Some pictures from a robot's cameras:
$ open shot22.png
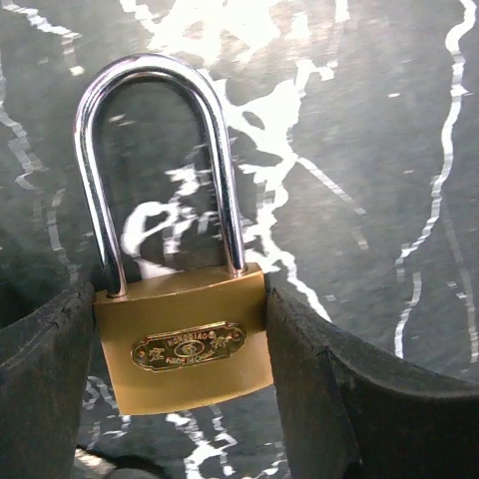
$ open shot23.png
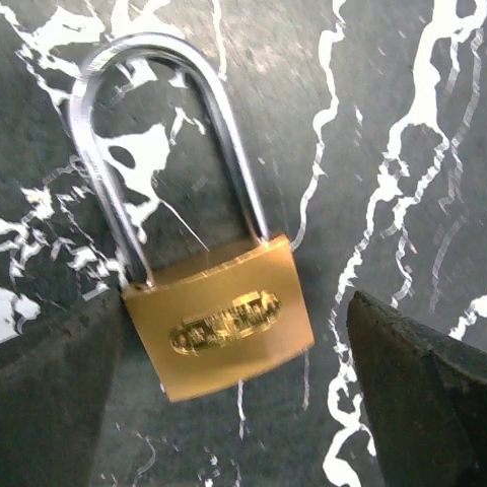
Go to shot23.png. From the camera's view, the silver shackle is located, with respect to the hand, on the left.
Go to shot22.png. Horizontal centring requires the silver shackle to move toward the right.
